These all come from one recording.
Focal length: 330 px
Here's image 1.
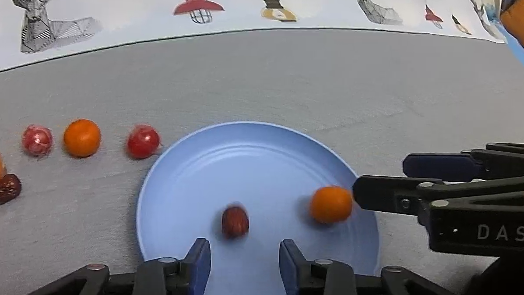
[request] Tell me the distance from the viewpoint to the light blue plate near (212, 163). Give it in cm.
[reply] 29.7 cm.
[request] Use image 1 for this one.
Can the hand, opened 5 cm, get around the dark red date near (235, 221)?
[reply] Yes.
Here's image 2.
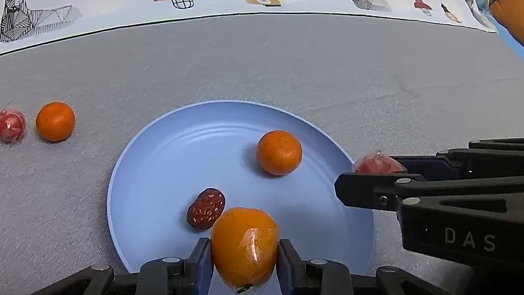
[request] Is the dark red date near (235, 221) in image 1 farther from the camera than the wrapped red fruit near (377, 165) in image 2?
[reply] Yes.
